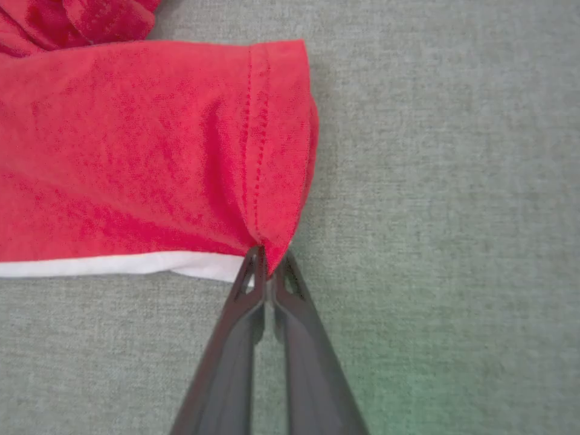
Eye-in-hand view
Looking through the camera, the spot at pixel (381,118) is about 108 millimeters away.
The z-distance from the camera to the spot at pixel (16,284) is 101 millimeters.
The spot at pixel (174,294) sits 100 millimeters from the camera.
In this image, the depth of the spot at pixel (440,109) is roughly 109 millimeters.
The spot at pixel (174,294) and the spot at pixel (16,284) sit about 62 millimeters from each other.
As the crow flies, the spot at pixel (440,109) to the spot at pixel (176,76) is 92 millimeters.
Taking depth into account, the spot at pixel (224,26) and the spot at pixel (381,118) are 73 millimeters apart.
